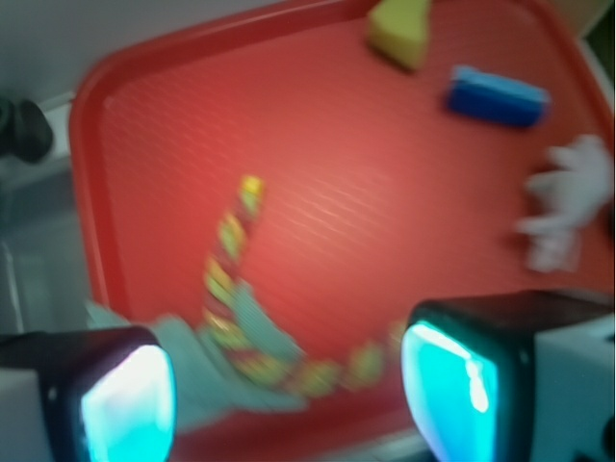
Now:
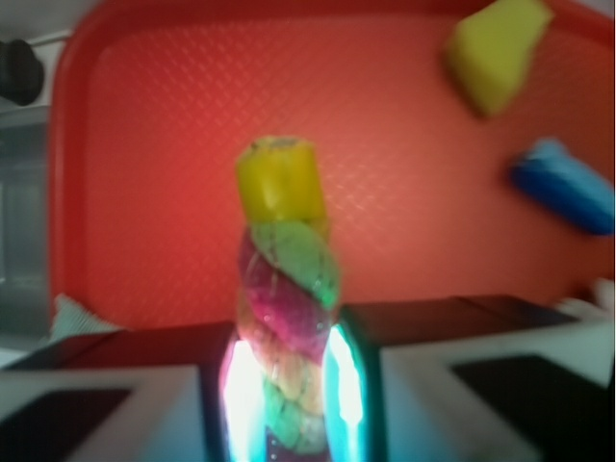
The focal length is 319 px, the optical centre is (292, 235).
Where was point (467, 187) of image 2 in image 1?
[418, 122]
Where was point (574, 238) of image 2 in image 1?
[511, 135]
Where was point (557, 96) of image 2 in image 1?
[459, 45]
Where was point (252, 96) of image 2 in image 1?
[238, 103]
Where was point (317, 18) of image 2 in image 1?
[270, 39]
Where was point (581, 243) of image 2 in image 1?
[519, 137]
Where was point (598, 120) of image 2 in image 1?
[494, 51]
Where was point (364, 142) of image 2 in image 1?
[333, 112]
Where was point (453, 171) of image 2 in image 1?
[405, 114]
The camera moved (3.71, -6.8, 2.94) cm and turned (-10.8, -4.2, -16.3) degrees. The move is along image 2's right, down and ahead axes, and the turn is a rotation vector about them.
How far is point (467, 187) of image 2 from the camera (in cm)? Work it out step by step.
Match in image 1: (418, 122)
Lens distortion: small
With the camera's turn undone = (418, 122) rotated by (10.8, 4.2, 16.3) degrees = (497, 94)
Shift in y = 94 - 187 = -93 px
Pixels from centre = 94 - 235 = -141 px
Depth = (focal length · move down - pixels from centre · move ahead) / shift = (319 · (-6.8) - (-141) · 2.94) / (-93) = (-2169.2 - (-414.54)) / (-93) = -1754.66 / (-93) = 18.9 cm
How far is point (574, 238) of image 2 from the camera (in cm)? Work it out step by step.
Match in image 1: (511, 135)
Lens distortion: too large to triangulate
Estimated depth ≈ 18.0 cm
